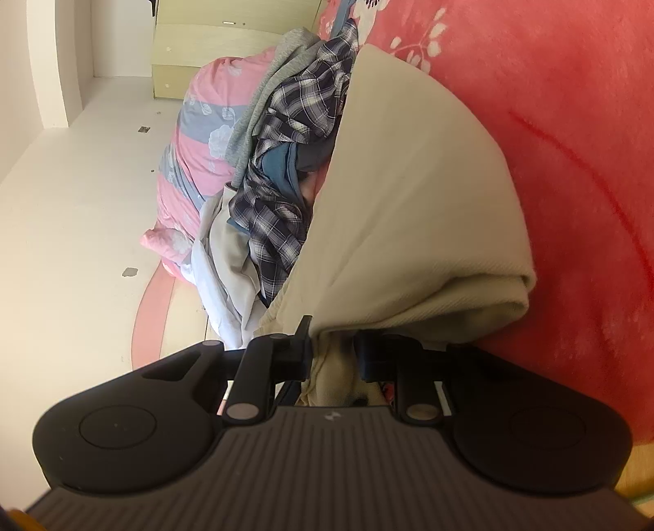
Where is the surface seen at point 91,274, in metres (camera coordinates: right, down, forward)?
(-1.271, 0.123, 1.242)

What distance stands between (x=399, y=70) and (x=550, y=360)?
0.165m

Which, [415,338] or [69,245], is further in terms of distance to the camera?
[69,245]

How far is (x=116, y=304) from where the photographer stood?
48.19 inches

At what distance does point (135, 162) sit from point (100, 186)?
31.3 centimetres

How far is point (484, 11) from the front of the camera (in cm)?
10.6

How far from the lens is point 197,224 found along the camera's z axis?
3.323 feet

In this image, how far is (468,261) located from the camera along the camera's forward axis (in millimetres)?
74

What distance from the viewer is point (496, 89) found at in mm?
105

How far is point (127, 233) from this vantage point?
144.5cm

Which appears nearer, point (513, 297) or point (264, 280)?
point (513, 297)

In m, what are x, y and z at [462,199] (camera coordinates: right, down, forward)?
(0.038, -0.015, 0.083)

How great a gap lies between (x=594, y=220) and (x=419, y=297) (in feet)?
0.193

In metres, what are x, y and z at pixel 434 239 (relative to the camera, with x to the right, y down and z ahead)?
(0.029, -0.003, 0.084)

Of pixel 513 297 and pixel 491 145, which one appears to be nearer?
pixel 513 297

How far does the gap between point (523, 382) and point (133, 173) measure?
2.182 m

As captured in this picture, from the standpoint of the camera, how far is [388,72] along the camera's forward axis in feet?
0.524

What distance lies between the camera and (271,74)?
1.627ft

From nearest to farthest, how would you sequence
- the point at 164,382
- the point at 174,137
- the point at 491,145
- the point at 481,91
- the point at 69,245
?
the point at 164,382 < the point at 491,145 < the point at 481,91 < the point at 174,137 < the point at 69,245

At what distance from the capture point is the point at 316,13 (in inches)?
65.47

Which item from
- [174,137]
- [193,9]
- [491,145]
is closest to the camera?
[491,145]

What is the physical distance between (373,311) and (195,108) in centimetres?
112.0

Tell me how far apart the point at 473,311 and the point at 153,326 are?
1.439 m
